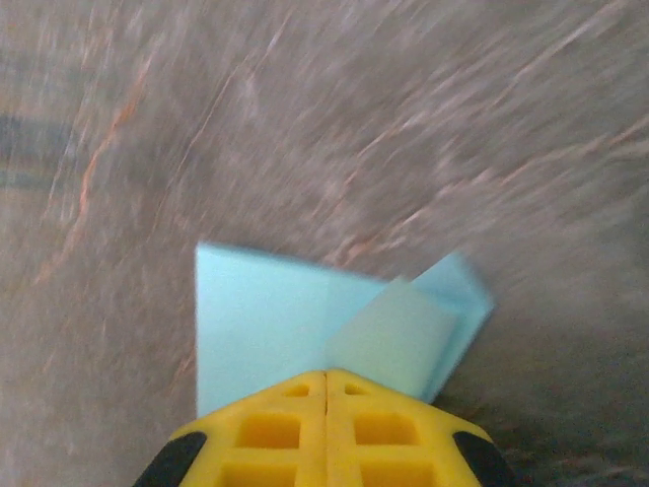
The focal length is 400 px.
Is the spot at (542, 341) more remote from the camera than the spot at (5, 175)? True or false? false
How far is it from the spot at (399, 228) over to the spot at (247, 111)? about 5.8 cm
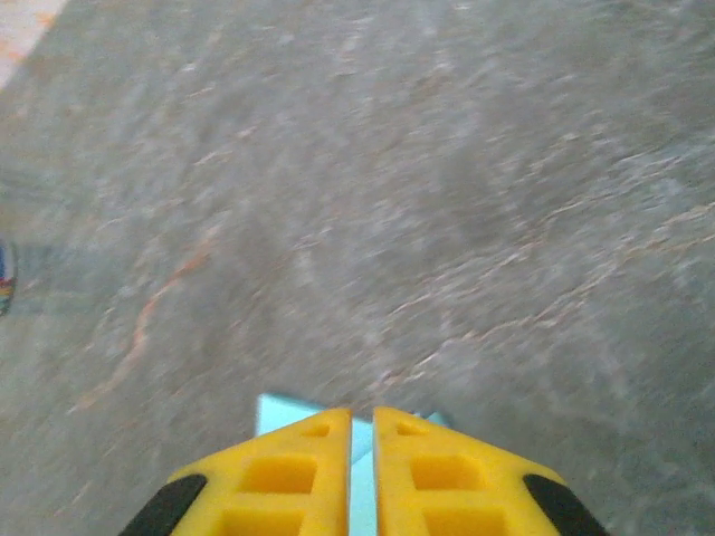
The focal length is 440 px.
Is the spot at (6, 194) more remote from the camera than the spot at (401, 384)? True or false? true
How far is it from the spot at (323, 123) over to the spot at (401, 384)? about 10.3 cm
